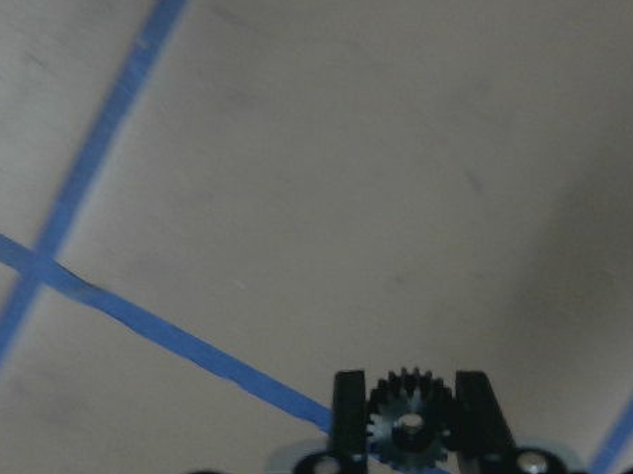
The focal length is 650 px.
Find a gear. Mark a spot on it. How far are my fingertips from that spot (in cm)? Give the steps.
Where the fingertips would meet: at (410, 413), depth ~ 16.0 cm
Gear: at (407, 402), depth ~ 14.1 cm
Ahead = object depth - fingertip depth = 14.1 - 16.0 = -1.9 cm
Right of the fingertips ~ -0.2 cm
Down from the fingertips ~ -0.9 cm
Straight-line distance = sqrt(ahead**2 + right**2 + down**2) = sqrt((-1.9)**2 + (-0.2)**2 + (-0.9)**2) = 2.1 cm
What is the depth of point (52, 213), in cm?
24.9
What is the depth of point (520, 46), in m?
0.247
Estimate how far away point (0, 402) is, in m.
0.260
